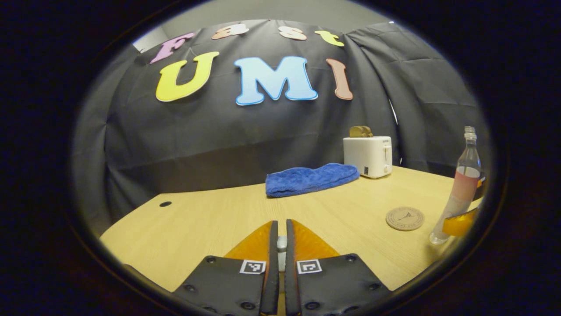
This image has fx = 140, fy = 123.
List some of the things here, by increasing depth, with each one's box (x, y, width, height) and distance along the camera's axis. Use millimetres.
white toaster: [343, 136, 49, 42]; 431 mm
blue towel: [265, 163, 95, 34]; 509 mm
blue letter M: [234, 56, 84, 49]; 557 mm

